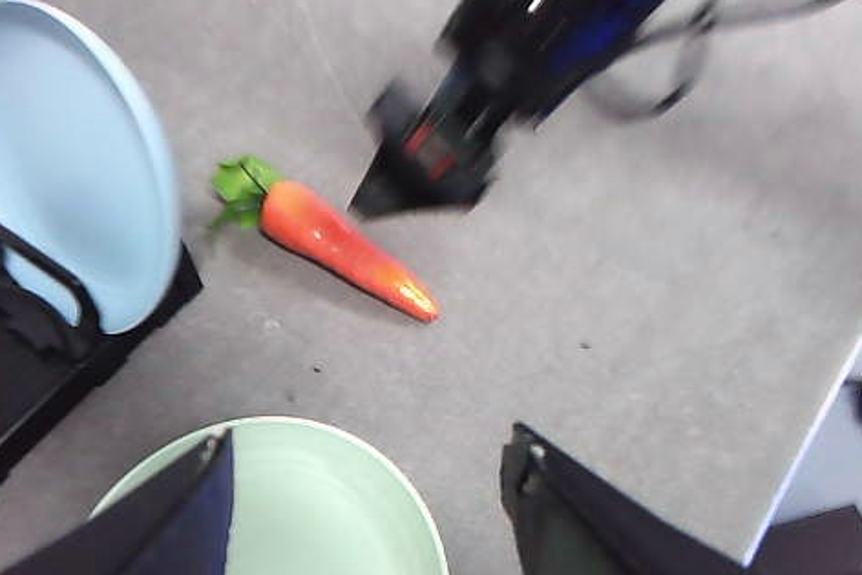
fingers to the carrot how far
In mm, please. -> My estimate: 416 mm.
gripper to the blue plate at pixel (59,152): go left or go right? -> Hmm, left.
